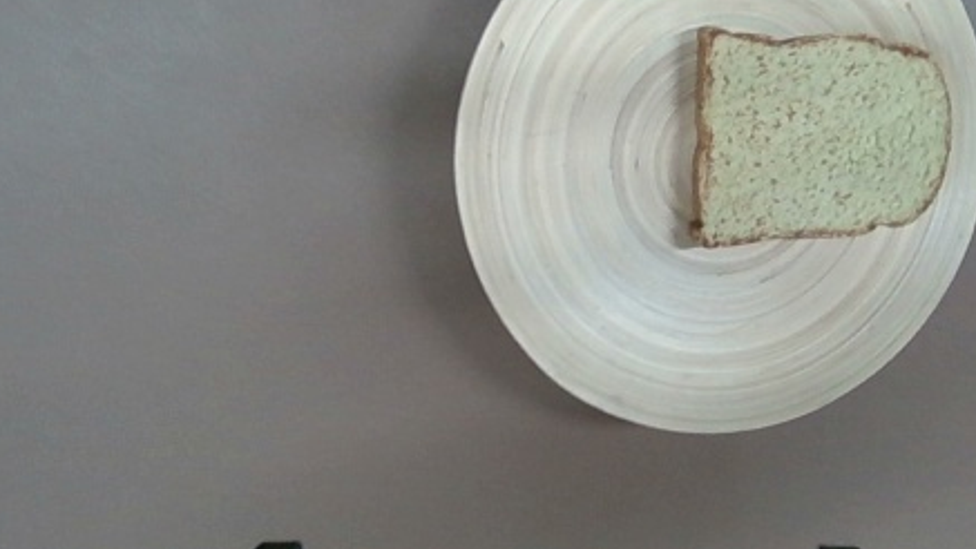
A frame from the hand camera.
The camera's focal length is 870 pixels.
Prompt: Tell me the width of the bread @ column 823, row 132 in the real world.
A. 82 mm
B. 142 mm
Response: B

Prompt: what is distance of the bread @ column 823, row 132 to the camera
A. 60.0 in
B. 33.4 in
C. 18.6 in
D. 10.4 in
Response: C

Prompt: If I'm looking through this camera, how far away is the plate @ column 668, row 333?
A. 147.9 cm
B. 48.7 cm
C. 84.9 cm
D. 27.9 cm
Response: B

